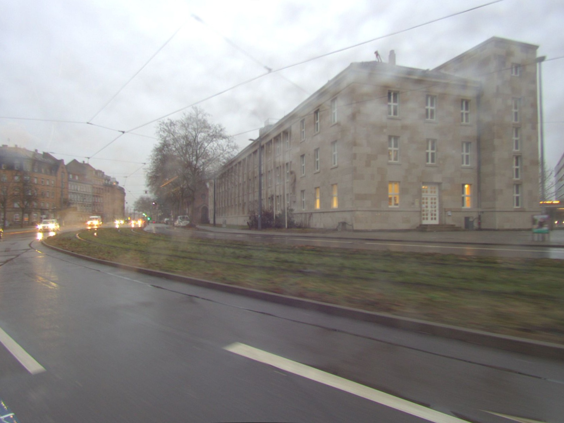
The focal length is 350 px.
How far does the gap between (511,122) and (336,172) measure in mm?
15061

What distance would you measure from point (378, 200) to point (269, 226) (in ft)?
38.5

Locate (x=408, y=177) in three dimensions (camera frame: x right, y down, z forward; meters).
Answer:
(9.97, -2.62, 28.61)

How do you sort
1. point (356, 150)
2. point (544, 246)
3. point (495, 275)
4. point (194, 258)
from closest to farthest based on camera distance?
1. point (495, 275)
2. point (194, 258)
3. point (544, 246)
4. point (356, 150)

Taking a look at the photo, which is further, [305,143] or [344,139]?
[305,143]

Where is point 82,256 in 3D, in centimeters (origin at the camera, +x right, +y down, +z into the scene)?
(-746, 164, 1267)

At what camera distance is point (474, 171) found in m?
31.0

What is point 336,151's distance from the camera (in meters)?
29.8

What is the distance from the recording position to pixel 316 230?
32787 millimetres

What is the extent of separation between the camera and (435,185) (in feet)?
98.6

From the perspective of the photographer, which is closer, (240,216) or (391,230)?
(391,230)

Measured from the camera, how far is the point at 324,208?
31.4 m

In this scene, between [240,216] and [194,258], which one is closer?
[194,258]

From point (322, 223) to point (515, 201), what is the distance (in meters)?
16.0

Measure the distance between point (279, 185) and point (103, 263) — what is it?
1302 inches

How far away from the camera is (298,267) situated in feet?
32.7

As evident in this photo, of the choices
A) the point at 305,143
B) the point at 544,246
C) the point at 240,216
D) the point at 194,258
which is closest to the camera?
the point at 194,258

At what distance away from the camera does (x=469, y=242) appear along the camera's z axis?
58.8ft

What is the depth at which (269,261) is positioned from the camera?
11.7m

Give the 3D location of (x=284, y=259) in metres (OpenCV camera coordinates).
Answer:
(0.09, 1.59, 11.98)

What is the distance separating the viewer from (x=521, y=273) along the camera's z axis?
901cm

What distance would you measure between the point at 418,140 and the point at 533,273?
21833 millimetres

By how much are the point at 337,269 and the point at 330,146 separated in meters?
22.4
